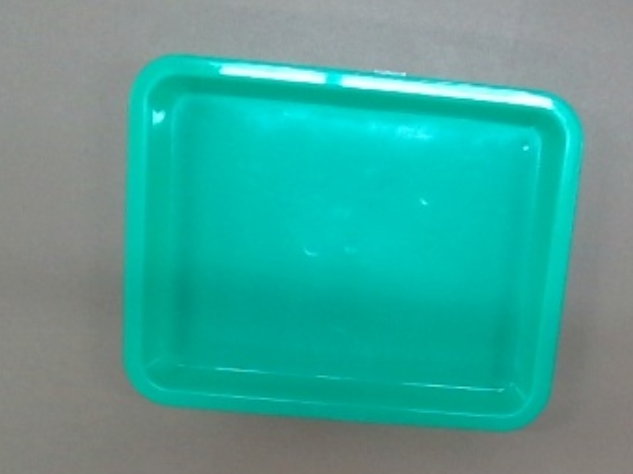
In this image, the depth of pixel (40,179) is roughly 0.58 m.
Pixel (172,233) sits 0.58 m from the camera.
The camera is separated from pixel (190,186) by 0.58 m.
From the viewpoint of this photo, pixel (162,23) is 0.56 m away.
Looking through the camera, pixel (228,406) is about 0.56 m away.
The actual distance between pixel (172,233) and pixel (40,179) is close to 0.11 m.
